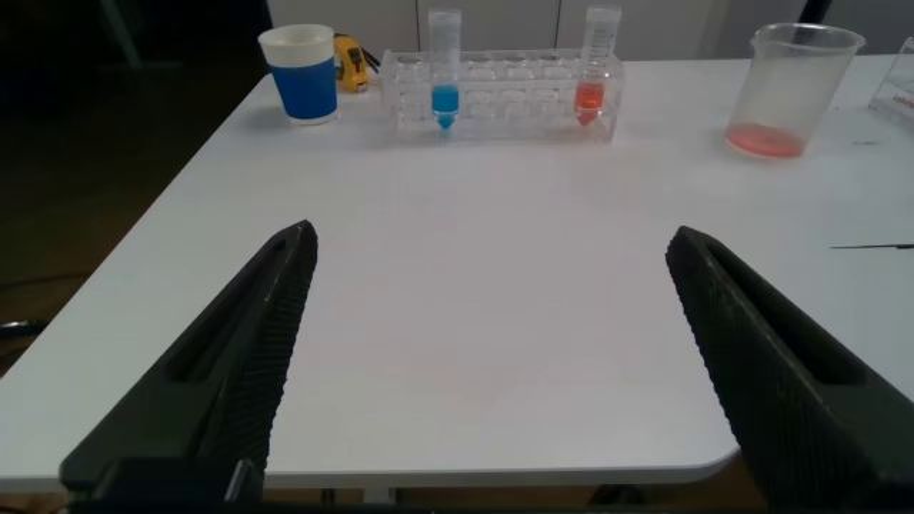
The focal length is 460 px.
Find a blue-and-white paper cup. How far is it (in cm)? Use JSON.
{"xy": [296, 70], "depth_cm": 48.0}
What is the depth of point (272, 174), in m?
0.445
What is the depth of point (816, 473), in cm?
6.7
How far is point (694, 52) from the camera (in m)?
1.082
